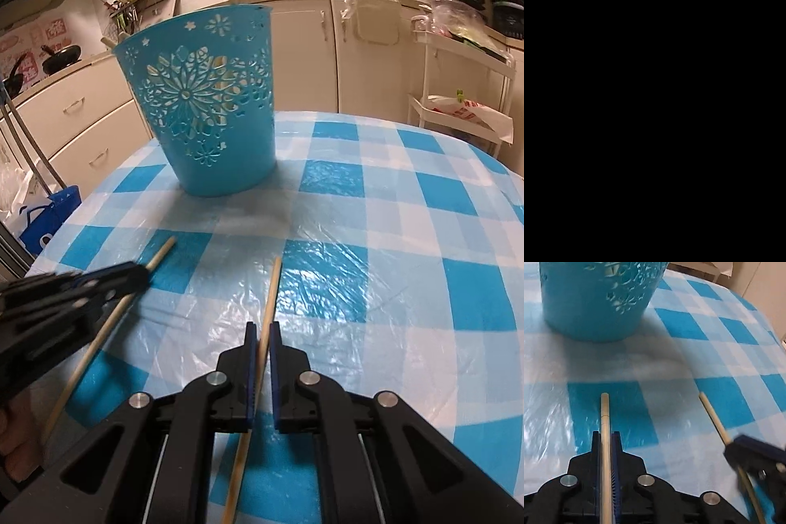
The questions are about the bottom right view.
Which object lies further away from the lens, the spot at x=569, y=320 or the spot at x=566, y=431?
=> spot at x=569, y=320
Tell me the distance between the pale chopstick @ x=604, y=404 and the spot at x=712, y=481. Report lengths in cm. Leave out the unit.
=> 10
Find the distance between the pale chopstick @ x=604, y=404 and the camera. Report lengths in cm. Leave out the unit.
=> 14
